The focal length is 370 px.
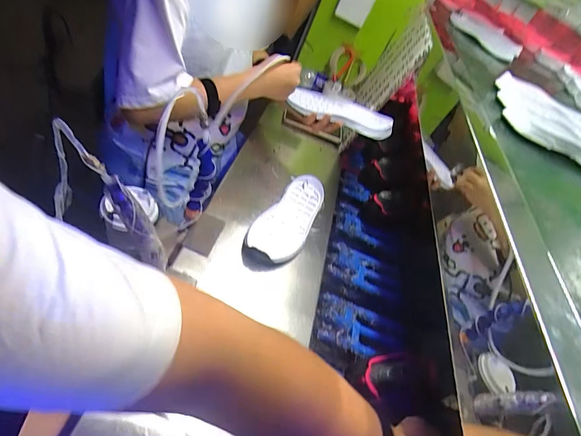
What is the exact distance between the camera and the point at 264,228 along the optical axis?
69.0cm

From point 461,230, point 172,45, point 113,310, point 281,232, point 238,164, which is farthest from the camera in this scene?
point 461,230

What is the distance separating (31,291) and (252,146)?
83.0cm

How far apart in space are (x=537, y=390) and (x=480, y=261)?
46.0cm

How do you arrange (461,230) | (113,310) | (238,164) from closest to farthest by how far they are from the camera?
1. (113,310)
2. (238,164)
3. (461,230)

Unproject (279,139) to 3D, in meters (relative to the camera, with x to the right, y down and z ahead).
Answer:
(-0.035, -0.244, 1.129)

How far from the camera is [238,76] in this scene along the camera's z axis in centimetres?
67.7

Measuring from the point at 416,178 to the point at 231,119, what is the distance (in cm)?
45.7

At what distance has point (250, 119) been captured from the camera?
1.09m

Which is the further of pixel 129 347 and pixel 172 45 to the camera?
pixel 172 45

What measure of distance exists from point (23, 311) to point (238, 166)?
727mm

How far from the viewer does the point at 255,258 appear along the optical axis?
2.088 feet

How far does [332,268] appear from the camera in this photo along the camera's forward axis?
0.76 m

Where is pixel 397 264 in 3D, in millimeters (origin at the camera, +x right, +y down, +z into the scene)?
(243, 106, 825)

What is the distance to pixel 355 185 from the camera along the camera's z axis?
1.02m

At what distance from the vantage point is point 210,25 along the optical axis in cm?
61.1

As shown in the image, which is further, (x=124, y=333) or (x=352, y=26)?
(x=352, y=26)

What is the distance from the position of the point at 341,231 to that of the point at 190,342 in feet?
2.09

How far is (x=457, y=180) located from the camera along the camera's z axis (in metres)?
1.00

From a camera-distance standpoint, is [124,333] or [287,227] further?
[287,227]

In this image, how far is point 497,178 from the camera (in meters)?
1.24

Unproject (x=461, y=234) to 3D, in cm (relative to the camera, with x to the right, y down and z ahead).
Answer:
(47.1, 4.6, 100.7)

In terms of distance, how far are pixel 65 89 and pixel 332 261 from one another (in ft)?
2.62
